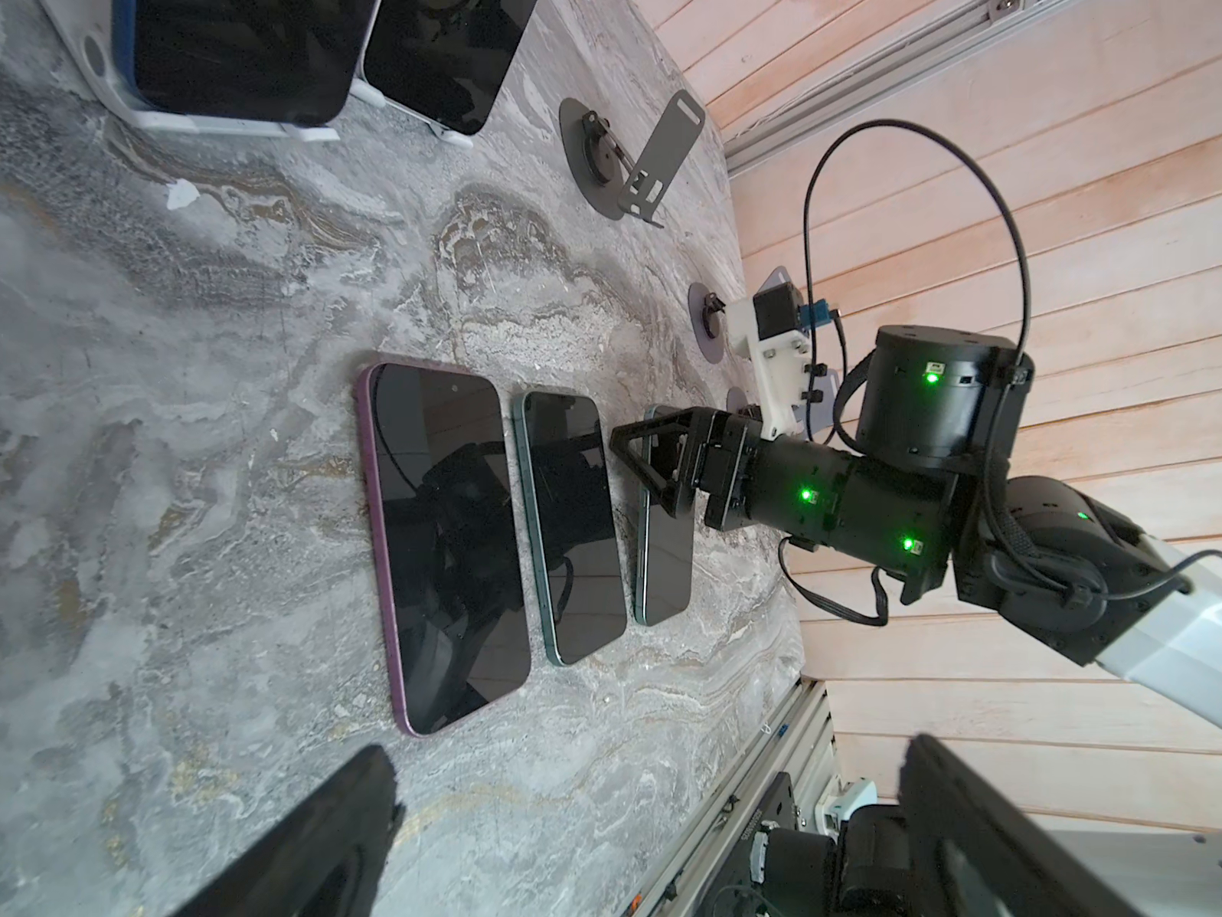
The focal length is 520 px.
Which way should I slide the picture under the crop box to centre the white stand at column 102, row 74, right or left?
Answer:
Right
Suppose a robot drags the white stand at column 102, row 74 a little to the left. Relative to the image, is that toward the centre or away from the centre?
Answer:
Away from the centre
